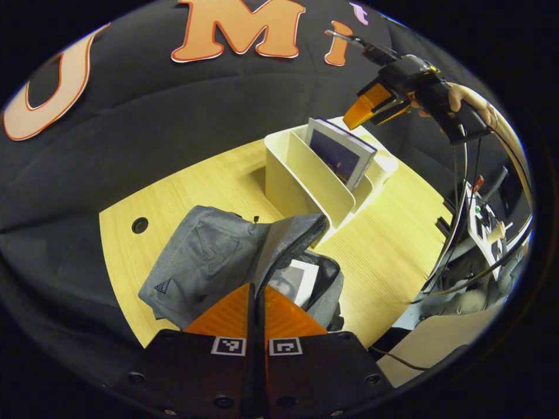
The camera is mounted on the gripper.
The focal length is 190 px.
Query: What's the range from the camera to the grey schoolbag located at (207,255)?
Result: 36.3 cm
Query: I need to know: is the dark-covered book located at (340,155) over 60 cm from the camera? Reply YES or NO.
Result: NO
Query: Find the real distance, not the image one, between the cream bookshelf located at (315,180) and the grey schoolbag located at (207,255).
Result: 31.4 cm
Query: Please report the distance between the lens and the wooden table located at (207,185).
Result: 51.9 cm
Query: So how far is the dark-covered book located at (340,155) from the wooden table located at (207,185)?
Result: 37.9 cm
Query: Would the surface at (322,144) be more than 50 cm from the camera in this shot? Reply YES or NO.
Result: NO
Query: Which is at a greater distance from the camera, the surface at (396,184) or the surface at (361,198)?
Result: the surface at (396,184)
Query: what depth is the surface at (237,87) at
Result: 39.0 cm
